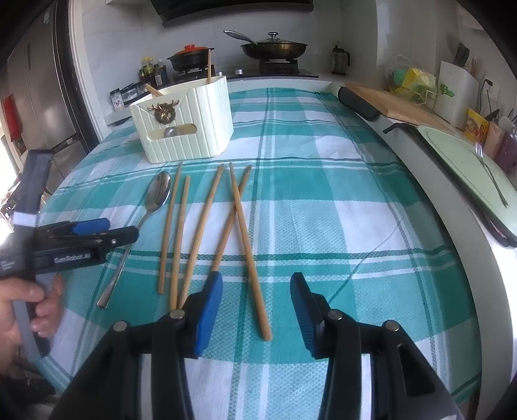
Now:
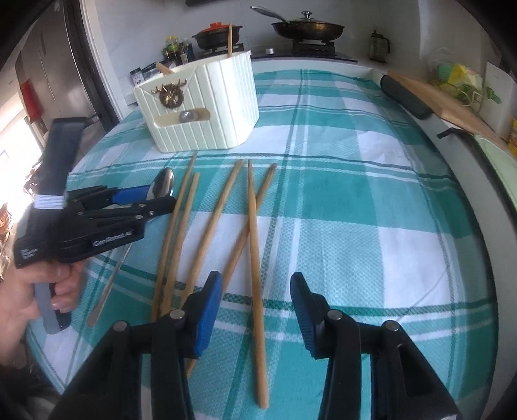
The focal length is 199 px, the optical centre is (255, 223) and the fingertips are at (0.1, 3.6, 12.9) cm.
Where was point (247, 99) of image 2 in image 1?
[225, 116]
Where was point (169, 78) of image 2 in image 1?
[163, 98]
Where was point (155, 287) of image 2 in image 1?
[161, 261]
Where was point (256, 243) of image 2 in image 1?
[243, 218]
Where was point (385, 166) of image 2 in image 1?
[339, 160]
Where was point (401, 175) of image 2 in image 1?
[353, 165]
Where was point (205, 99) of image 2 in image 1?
[193, 116]
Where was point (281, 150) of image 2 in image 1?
[254, 155]
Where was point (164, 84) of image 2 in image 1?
[159, 103]
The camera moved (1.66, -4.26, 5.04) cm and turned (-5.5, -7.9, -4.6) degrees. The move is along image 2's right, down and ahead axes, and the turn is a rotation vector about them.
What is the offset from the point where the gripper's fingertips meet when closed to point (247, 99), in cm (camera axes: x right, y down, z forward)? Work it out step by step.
In image 1: (225, 116)
Lens distortion: too large to triangulate
Depth ≈ 24.4 cm
Right of the camera ≈ -1.1 cm
Down from the camera ≈ -17.8 cm
From the fingertips = (right, down, depth) - fingertips = (-1.1, -17.8, 24.4) - (0.1, 3.6, 12.9) = (-1.2, -21.4, 11.5) cm
Is that point where the fingertips would close? no
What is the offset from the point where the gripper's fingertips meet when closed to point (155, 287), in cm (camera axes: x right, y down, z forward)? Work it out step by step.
In image 1: (161, 261)
Lens distortion: too large to triangulate
Depth ≈ 15.2 cm
Right of the camera ≈ -8.8 cm
Down from the camera ≈ 5.6 cm
From the fingertips = (right, down, depth) - fingertips = (-8.8, 5.6, 15.2) - (0.1, 3.6, 12.9) = (-8.9, 2.0, 2.3) cm
Is that point where the fingertips would close? no
